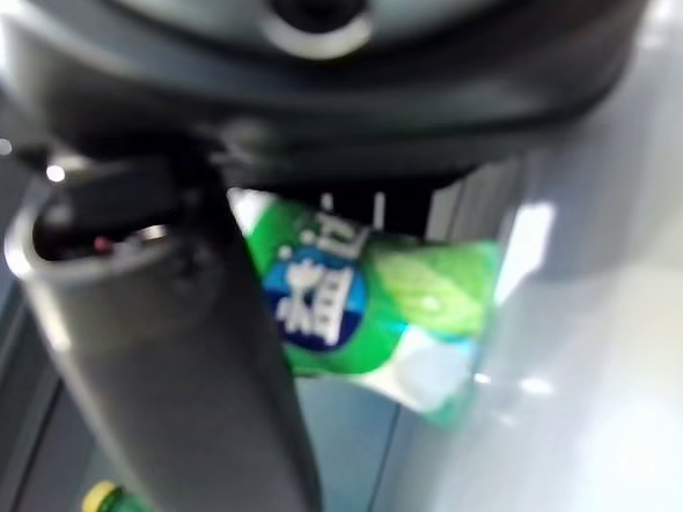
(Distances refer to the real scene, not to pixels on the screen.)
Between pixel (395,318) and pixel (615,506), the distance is 4 centimetres.
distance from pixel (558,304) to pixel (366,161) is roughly 4 centimetres
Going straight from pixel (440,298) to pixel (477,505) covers 4 centimetres.
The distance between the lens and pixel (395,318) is 8 centimetres.
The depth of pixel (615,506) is 5 centimetres.
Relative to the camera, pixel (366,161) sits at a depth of 6 centimetres.
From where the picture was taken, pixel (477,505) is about 7 centimetres away.
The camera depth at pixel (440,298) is 8 centimetres.
